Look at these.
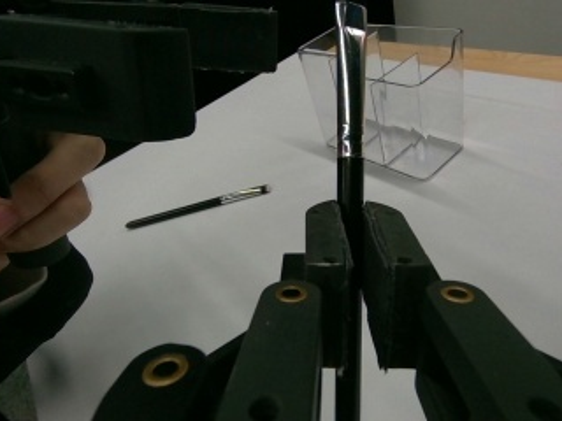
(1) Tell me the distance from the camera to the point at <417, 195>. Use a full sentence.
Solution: From where the picture was taken, the point at <417, 195> is about 29.6 centimetres away.
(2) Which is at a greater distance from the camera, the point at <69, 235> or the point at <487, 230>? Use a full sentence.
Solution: Of the point at <69, 235> and the point at <487, 230>, the one farther from the camera is the point at <69, 235>.
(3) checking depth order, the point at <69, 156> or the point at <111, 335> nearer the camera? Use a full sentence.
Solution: From the camera's viewpoint, the closer of the point at <69, 156> and the point at <111, 335> is the point at <69, 156>.
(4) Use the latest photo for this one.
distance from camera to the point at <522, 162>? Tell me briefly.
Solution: The point at <522, 162> is at a depth of 28.4 centimetres.
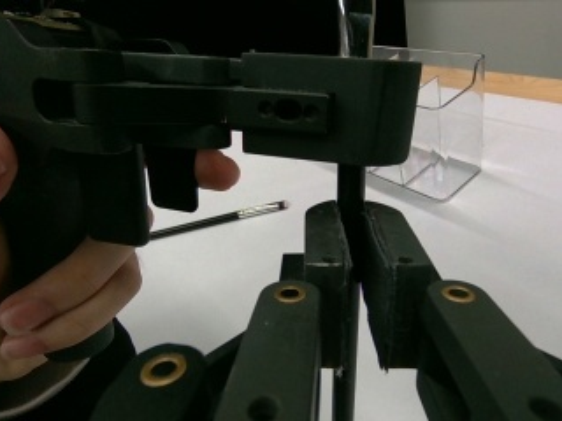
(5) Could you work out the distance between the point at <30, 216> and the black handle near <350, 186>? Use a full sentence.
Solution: A straight line from the point at <30, 216> to the black handle near <350, 186> would be 11.2 centimetres long.
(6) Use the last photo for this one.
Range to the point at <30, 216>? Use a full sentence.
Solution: The camera is separated from the point at <30, 216> by 13.7 centimetres.
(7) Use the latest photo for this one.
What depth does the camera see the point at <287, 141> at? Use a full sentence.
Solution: Measured from the camera, the point at <287, 141> is 9.2 centimetres away.
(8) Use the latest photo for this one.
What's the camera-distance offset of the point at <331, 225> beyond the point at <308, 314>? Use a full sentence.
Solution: The point at <331, 225> is farther from the camera than the point at <308, 314> by 2.1 centimetres.
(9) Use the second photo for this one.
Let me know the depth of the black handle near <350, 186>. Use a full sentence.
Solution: The camera is separated from the black handle near <350, 186> by 8.6 centimetres.
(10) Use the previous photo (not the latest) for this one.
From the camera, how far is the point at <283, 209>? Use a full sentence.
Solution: From the look of it, the point at <283, 209> is 33.7 centimetres from the camera.
